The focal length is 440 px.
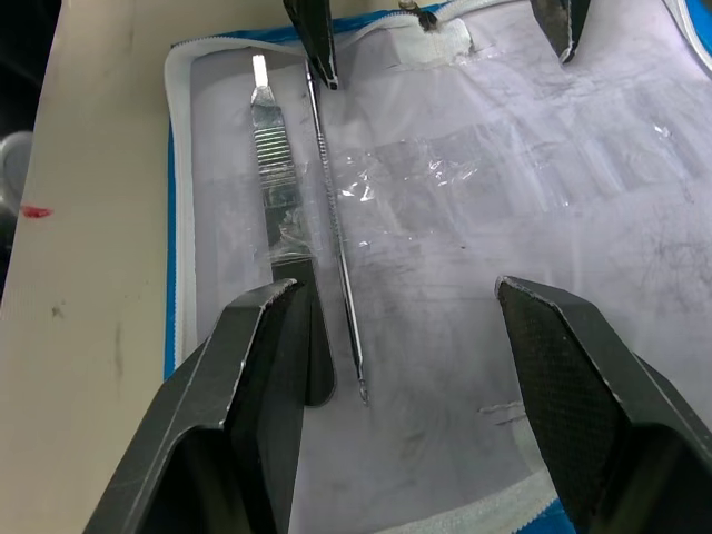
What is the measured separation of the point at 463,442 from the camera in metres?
0.094

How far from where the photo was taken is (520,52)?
5.53 inches

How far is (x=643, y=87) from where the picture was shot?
0.427 feet

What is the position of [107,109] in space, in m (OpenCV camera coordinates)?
(-0.083, -0.051, 0.143)

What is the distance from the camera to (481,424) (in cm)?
9.5

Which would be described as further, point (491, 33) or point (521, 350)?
point (491, 33)

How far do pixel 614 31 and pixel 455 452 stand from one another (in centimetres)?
13.9

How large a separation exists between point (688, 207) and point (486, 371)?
0.229 ft

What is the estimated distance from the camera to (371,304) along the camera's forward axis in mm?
109

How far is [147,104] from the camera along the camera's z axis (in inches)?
5.61

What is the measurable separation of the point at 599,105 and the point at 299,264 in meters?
0.100

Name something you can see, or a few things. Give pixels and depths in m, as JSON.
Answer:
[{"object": "thin probe", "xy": [335, 228], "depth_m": 0.116}]

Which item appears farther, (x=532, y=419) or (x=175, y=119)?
(x=175, y=119)

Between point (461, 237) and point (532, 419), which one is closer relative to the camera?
point (532, 419)

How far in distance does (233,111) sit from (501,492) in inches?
4.95

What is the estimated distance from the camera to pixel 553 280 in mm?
108

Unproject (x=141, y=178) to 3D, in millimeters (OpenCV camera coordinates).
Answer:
(-64, -26, 129)

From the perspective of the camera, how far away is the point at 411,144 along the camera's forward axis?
12.7cm
